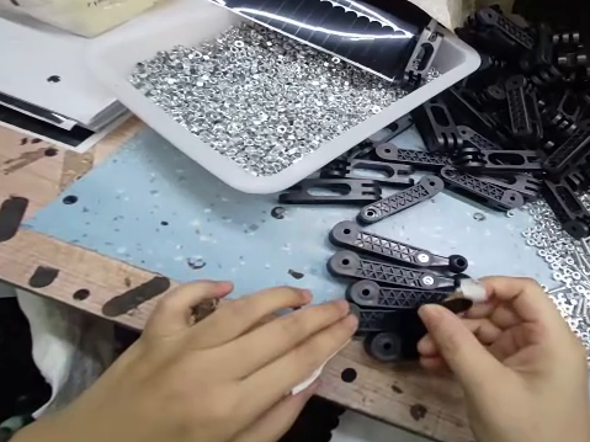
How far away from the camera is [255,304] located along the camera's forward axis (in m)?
0.221

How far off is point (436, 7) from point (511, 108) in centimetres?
13.1

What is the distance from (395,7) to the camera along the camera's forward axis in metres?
0.285

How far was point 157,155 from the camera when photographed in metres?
0.305

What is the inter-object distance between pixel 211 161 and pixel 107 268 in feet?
0.353

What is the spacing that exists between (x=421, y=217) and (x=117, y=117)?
24.5 centimetres

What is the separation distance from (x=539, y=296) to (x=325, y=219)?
15.4 cm

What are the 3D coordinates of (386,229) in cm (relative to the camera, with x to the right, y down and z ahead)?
(6.9, 0.9, 29.7)

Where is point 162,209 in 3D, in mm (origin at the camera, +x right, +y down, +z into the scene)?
(-85, -14, 296)

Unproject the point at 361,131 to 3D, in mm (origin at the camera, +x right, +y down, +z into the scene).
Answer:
(46, -85, 269)

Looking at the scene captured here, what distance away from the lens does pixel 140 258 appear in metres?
0.286

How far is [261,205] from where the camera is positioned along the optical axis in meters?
0.296

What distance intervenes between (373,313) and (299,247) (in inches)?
2.95

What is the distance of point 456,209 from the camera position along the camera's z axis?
0.299 metres

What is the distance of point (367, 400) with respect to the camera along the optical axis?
0.876 feet

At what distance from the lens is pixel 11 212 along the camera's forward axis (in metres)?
0.293

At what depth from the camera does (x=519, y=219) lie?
0.298 metres
